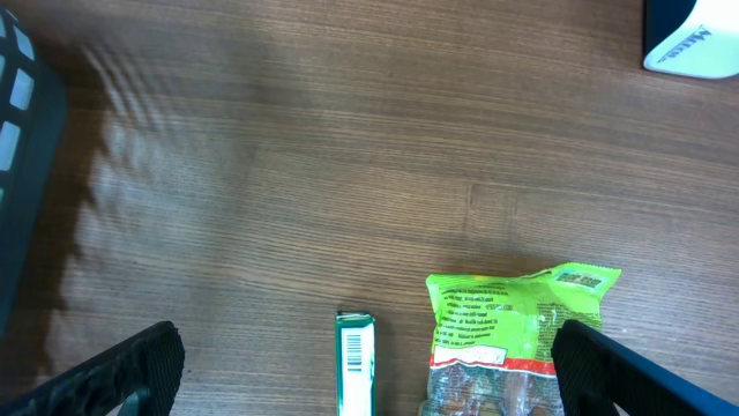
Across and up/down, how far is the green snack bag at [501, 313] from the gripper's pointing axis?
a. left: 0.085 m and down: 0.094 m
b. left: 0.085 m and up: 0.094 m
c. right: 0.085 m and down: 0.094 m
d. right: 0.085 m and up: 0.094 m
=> c
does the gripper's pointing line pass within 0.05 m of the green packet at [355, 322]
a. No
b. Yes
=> a
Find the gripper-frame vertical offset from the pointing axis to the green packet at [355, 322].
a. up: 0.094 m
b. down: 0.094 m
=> b
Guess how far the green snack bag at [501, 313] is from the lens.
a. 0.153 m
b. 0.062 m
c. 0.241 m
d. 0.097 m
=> c
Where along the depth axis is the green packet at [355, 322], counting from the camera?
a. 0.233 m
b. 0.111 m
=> a
